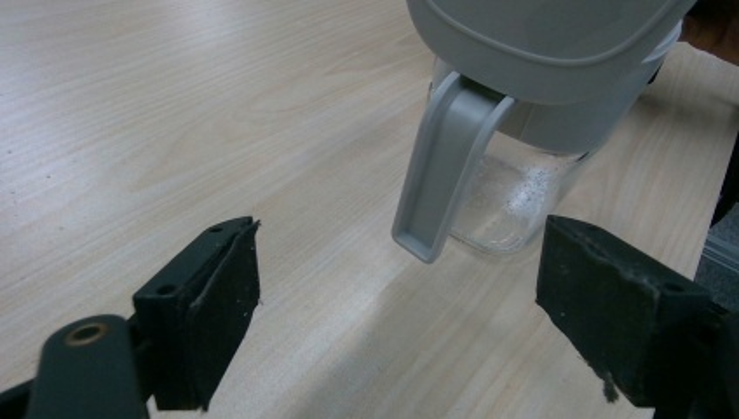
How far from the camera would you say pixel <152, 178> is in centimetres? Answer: 20.6 cm
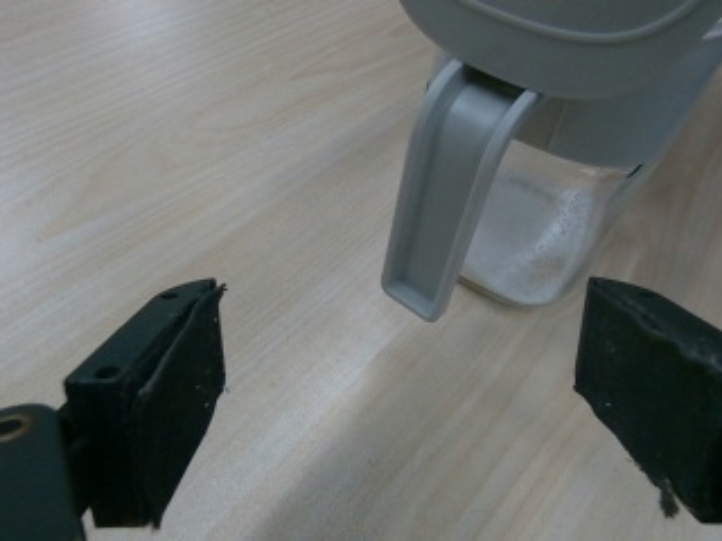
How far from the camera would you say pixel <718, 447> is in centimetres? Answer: 6.4 cm
